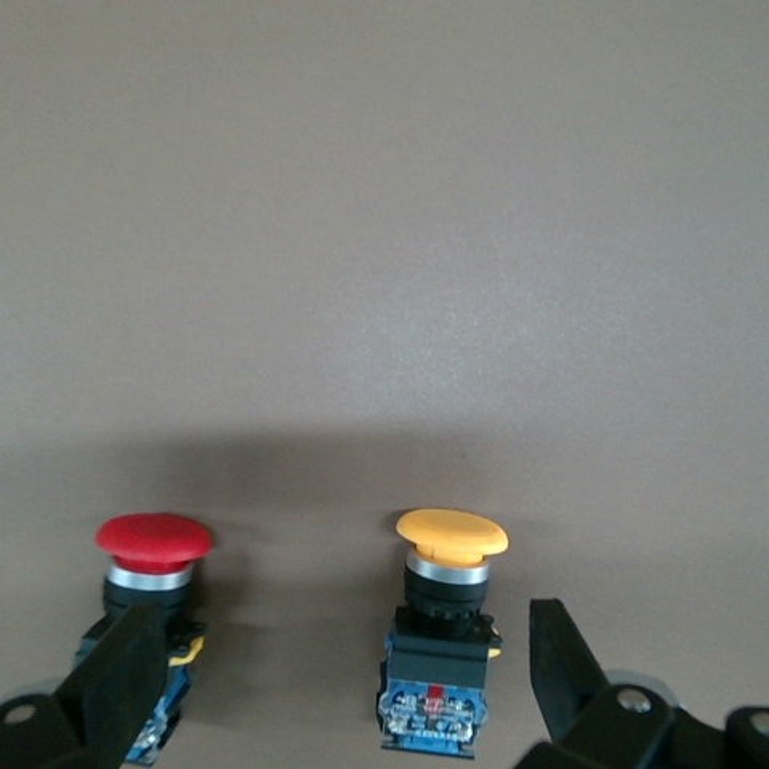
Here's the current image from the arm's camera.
If the camera photo were rotated 360 degrees, which side of the red button @ (154, 587) would the yellow button @ (450, 625) appear on: right or left? Answer in JSON.
=> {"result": "right"}
Which way, right or left in the camera's view, would the yellow button @ (450, 625) move if kicked on the side turned toward the red button @ (154, 587)? Answer in JSON.
=> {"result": "right"}
